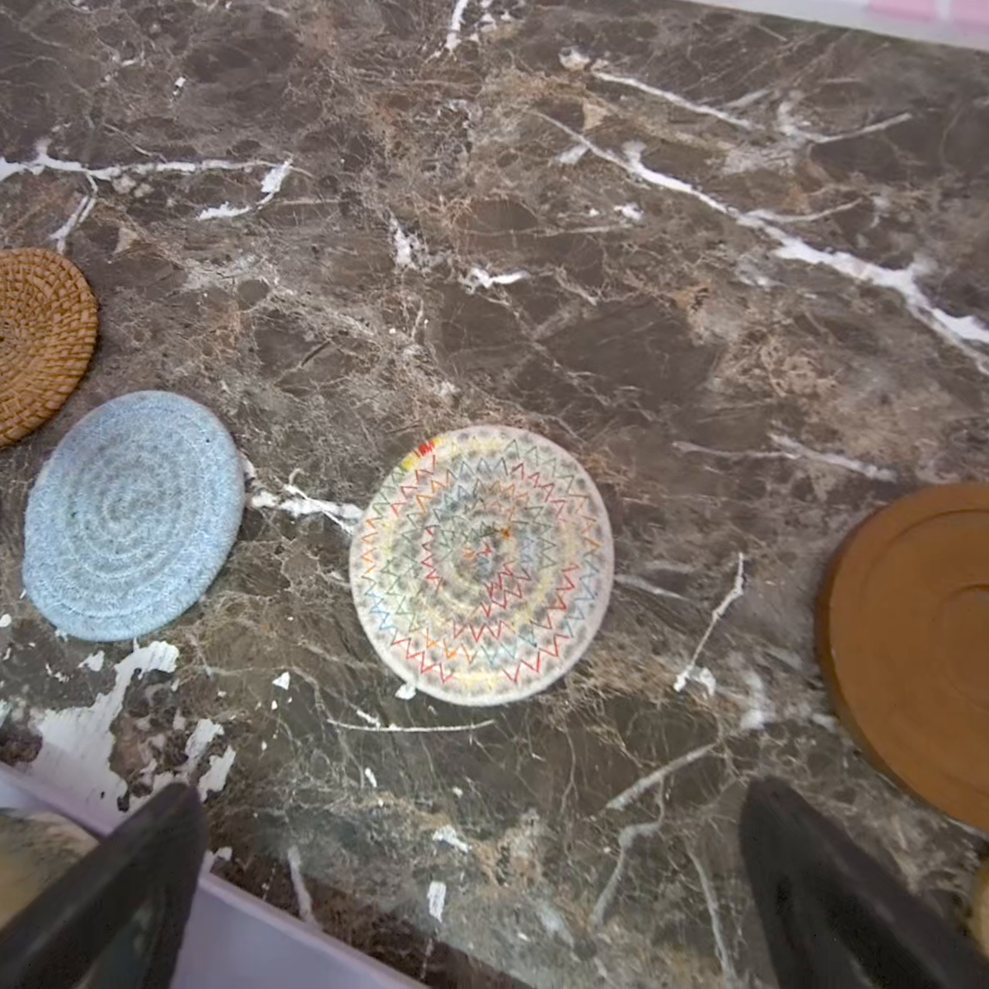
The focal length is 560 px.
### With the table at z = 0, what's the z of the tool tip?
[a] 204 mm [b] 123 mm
[b]

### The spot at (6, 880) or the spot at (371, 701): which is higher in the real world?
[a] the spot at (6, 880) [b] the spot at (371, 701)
[a]

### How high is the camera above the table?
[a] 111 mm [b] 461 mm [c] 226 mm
[c]

